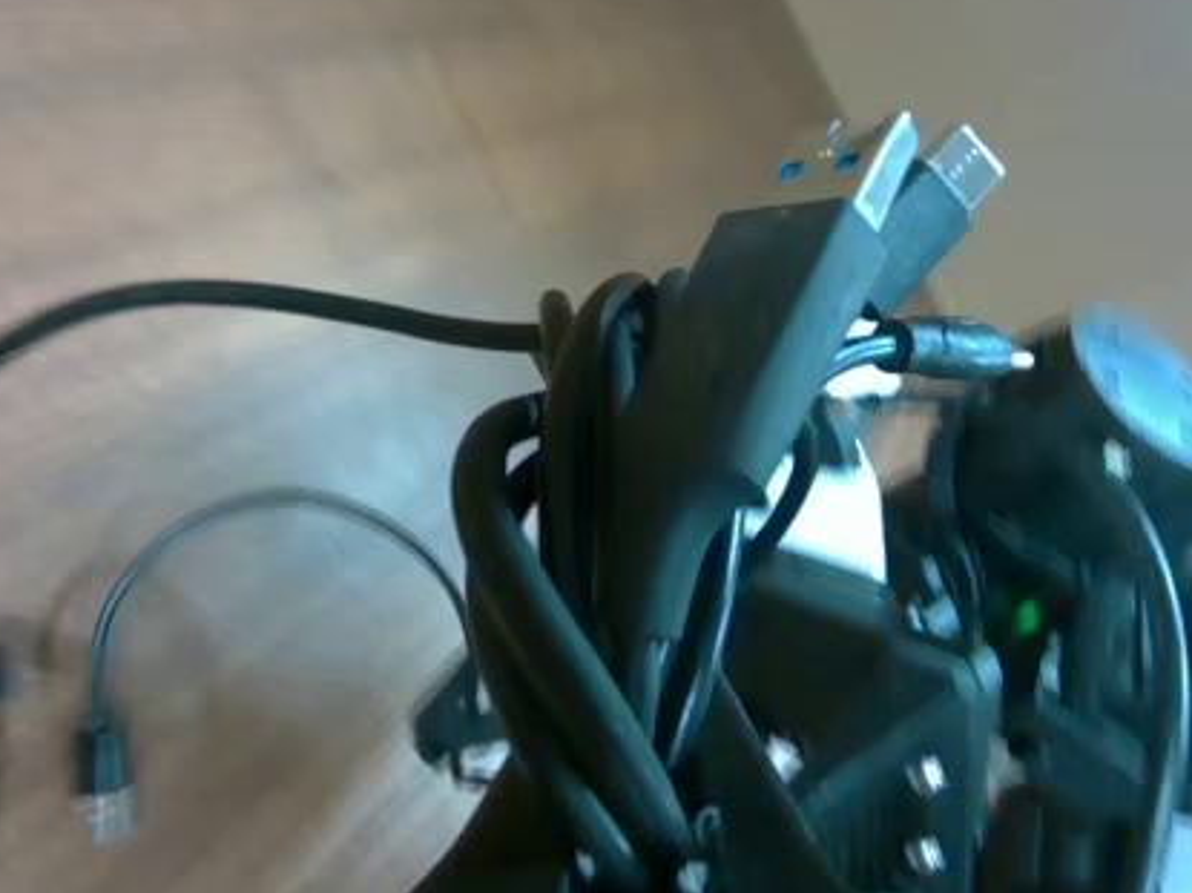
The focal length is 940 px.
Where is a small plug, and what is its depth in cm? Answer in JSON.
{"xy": [104, 770], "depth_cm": 26.0}
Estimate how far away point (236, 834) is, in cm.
28.2
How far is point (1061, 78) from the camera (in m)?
0.740
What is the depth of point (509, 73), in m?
0.493
